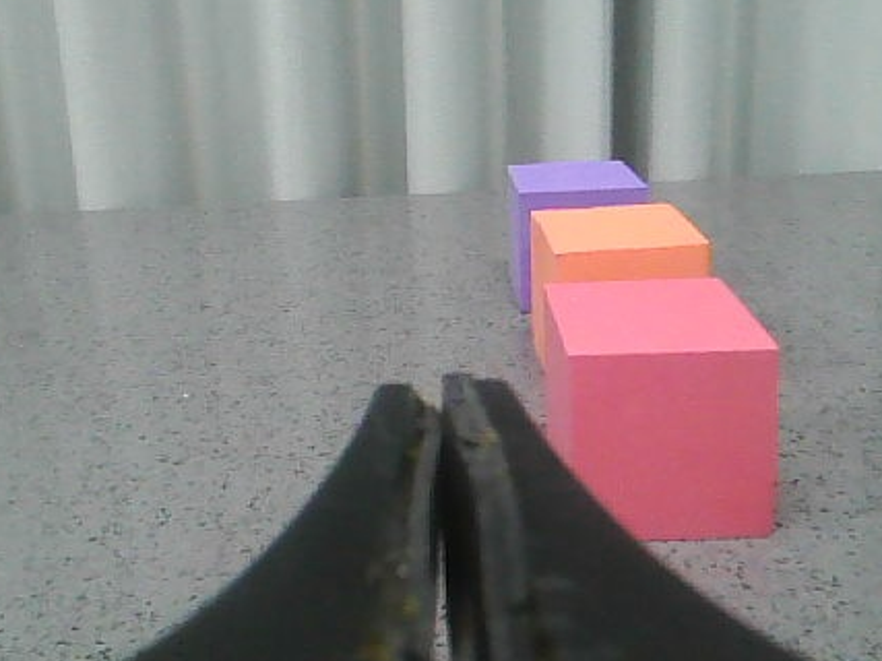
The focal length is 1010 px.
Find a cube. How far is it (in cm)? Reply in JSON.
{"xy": [664, 368], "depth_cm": 28.4}
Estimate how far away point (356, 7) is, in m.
0.708
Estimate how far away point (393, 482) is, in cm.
9.3
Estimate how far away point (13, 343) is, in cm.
47.0
